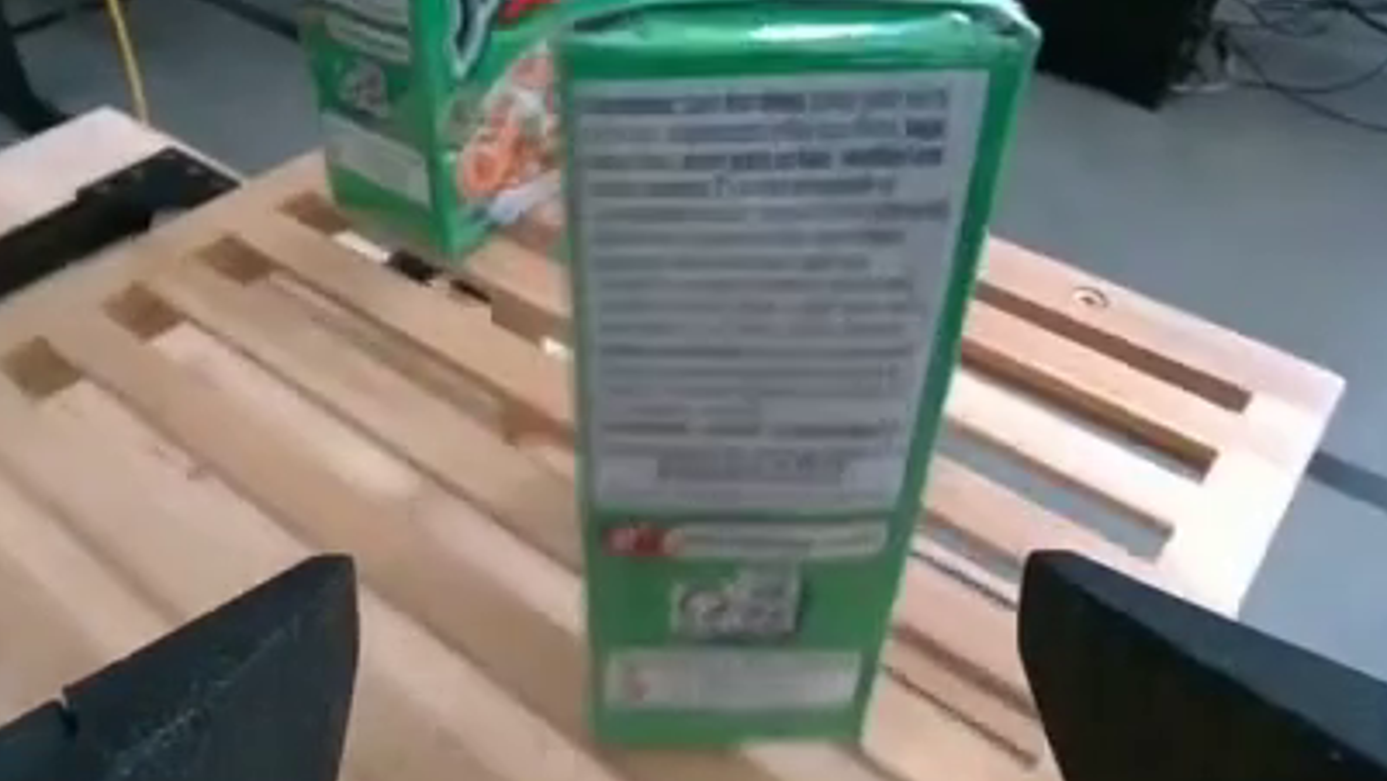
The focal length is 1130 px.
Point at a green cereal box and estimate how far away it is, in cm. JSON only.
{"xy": [800, 36], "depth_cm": 9.9}
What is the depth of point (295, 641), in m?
0.087
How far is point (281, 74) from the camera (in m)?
2.460
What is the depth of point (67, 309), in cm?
26.5
